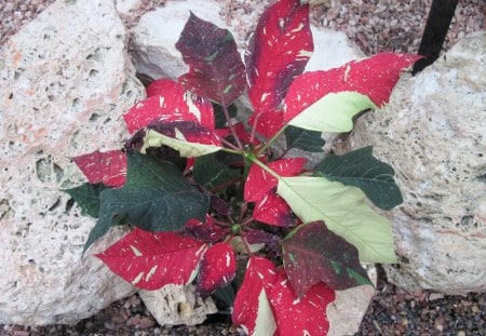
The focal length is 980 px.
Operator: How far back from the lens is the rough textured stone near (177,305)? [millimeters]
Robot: 1072 millimeters
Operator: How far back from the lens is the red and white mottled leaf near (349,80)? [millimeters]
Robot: 943 millimeters
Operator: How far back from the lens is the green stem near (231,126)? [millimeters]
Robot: 987 millimeters
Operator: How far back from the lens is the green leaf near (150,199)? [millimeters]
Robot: 874 millimeters
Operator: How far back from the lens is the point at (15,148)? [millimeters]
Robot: 1033 millimeters
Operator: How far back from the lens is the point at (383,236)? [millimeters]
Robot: 948 millimeters
